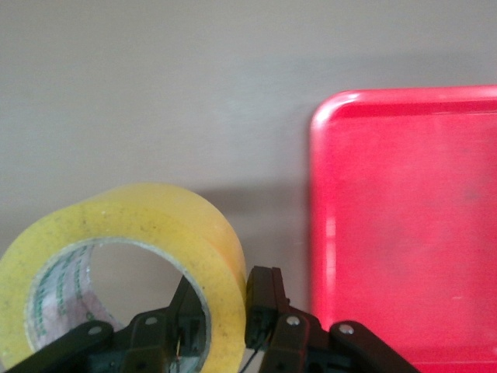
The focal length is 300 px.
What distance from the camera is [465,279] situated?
33.5 centimetres

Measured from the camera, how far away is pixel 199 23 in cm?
30.3

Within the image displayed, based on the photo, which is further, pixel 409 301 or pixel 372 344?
pixel 409 301

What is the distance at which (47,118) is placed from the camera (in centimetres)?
31.7

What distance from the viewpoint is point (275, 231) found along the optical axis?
330mm

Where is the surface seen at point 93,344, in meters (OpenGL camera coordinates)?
(-0.050, -0.050, -0.096)

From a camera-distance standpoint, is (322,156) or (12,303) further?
(322,156)

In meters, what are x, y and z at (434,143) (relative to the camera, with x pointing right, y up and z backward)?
(0.194, 0.047, -0.315)

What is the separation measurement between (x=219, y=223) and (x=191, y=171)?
192 mm

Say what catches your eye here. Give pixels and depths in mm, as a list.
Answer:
- red tray [404, 233]: 328 mm
- tape [148, 233]: 113 mm

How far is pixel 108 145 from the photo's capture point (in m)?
0.320

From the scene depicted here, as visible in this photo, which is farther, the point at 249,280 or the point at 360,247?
the point at 360,247

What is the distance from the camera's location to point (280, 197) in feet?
1.067

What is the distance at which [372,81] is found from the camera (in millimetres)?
309

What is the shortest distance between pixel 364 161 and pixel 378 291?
0.148 meters

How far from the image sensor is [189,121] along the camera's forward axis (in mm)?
316

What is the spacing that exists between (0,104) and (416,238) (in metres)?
0.471

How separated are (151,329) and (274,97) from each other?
10.29 inches
